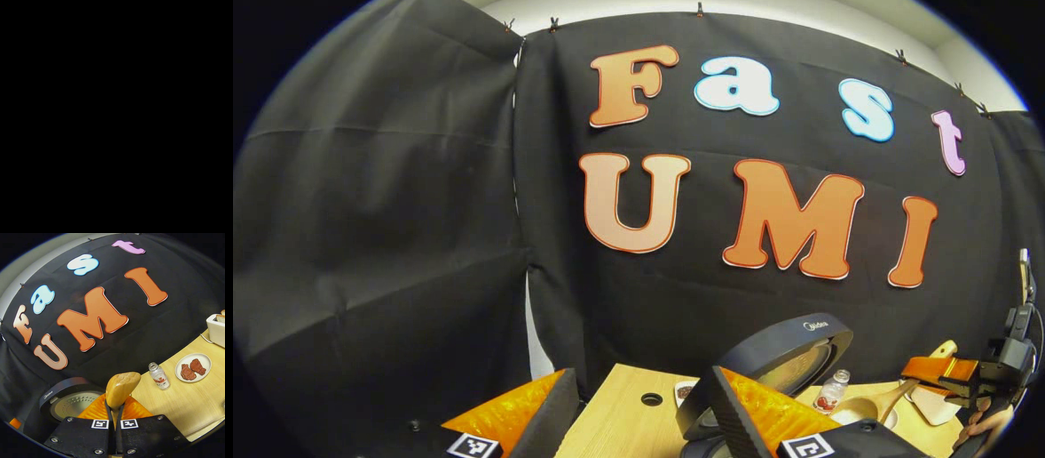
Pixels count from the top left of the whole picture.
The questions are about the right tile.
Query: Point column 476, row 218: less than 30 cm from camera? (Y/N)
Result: N.
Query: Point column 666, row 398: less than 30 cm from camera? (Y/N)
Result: N.
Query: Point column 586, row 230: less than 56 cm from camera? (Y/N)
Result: N.
